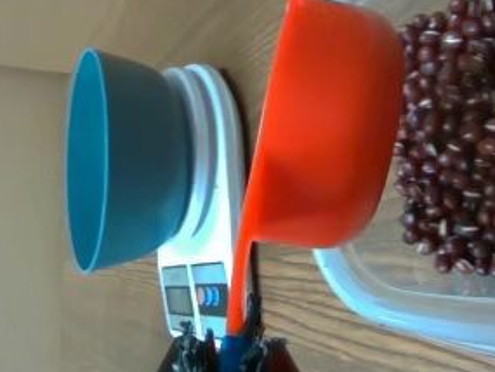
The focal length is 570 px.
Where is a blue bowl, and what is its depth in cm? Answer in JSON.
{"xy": [125, 119], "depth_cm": 35.8}
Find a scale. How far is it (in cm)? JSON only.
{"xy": [195, 252], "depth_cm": 43.1}
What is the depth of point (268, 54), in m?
0.386
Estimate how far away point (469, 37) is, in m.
0.183
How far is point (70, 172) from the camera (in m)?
0.493
